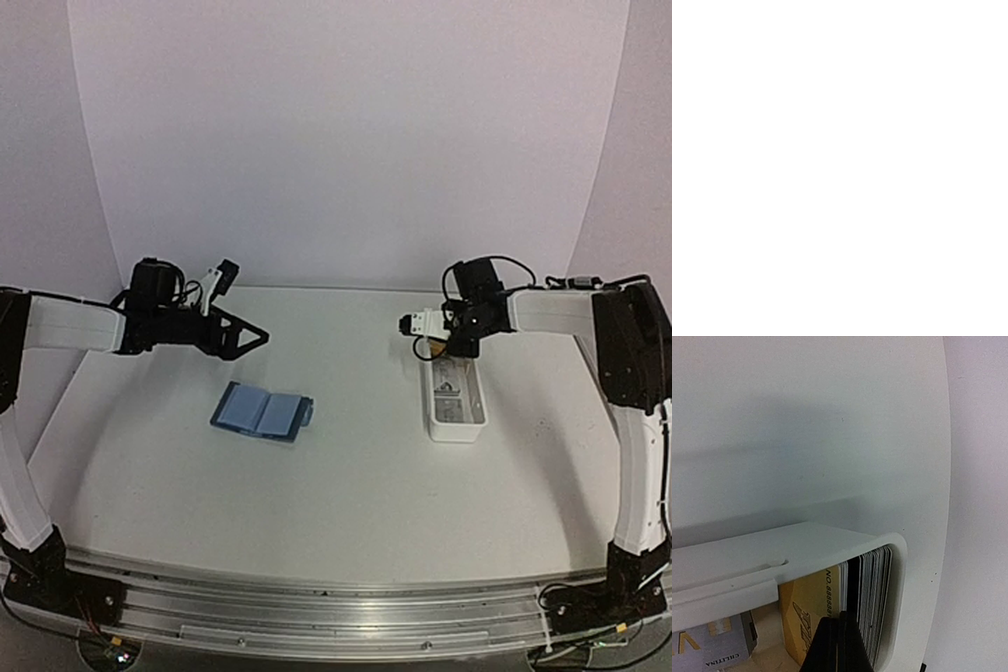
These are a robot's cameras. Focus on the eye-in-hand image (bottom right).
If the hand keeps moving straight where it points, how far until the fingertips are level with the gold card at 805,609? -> about 0.013 metres
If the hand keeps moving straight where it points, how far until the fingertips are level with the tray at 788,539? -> about 0.031 metres
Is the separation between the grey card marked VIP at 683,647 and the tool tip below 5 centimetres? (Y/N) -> N
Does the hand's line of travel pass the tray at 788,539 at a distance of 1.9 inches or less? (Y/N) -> Y
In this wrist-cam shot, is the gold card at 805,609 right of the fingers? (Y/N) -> N
